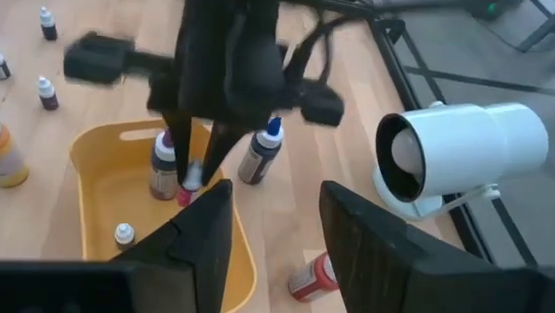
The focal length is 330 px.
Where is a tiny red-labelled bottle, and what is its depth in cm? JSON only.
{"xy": [312, 281], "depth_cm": 32.1}
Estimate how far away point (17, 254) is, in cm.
32.4
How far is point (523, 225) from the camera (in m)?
1.66
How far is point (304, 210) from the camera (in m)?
0.43
